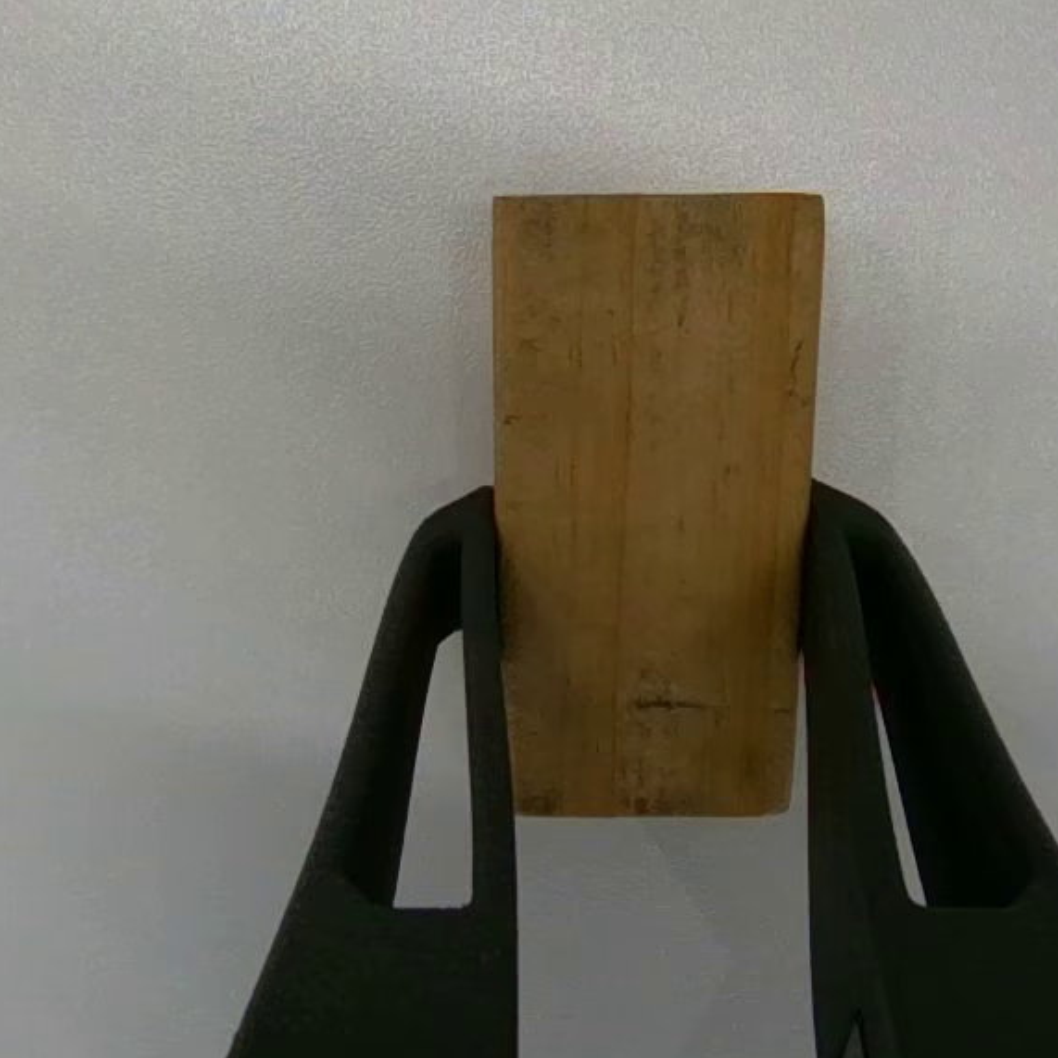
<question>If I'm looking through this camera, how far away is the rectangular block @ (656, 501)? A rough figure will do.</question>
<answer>approximately 5 inches</answer>
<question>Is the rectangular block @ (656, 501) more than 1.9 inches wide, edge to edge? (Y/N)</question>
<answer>N</answer>
